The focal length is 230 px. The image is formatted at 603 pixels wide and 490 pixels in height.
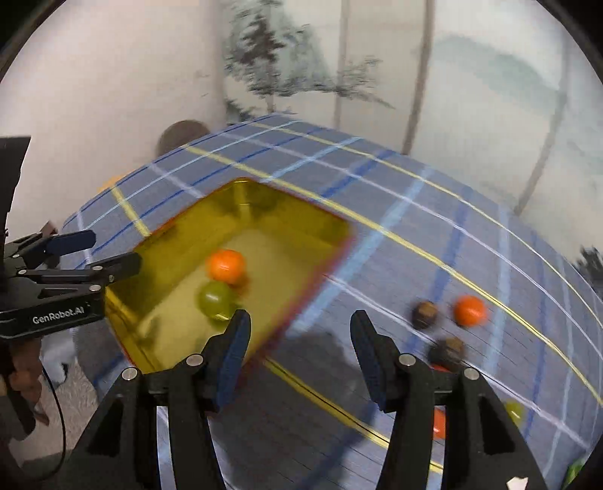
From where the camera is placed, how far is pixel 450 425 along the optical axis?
0.155 ft

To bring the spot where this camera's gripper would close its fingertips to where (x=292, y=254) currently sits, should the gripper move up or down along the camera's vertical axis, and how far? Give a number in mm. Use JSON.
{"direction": "up", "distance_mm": 38}

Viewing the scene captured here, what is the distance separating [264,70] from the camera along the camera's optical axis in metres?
1.079

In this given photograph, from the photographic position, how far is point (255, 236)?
28.5cm

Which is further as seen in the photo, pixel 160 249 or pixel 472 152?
pixel 472 152

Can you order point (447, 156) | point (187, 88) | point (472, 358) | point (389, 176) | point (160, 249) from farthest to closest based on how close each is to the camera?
point (187, 88)
point (447, 156)
point (389, 176)
point (160, 249)
point (472, 358)

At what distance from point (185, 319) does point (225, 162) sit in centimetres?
34.1

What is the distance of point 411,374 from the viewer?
0.063 metres

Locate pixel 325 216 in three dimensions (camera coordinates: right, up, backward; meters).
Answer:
(0.029, 0.044, -0.253)

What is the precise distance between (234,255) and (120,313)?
0.158m

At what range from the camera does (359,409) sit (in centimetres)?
15.7

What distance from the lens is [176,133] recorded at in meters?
1.305

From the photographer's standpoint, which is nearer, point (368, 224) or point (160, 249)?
point (160, 249)

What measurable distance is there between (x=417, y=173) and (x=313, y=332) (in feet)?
1.344

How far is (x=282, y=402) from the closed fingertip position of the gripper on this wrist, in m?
0.091

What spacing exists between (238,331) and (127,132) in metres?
1.726

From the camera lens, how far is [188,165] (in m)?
0.432

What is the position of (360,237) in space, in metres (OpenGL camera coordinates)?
(0.079, 0.024, -0.290)

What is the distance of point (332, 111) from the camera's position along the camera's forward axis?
1.039 m

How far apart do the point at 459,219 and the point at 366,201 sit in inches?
6.95

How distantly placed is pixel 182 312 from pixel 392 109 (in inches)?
37.22

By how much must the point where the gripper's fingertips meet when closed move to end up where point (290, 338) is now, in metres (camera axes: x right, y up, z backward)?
(-0.010, -0.039, -0.073)

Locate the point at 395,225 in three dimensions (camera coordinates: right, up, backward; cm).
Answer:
(13.6, 4.4, -30.9)

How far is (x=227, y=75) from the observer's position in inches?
49.76

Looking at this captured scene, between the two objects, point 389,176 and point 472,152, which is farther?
point 472,152

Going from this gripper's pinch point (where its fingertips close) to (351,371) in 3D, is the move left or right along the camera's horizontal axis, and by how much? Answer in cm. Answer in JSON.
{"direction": "right", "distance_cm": 4.4}

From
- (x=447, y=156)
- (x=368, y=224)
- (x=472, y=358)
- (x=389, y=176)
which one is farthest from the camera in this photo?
(x=447, y=156)
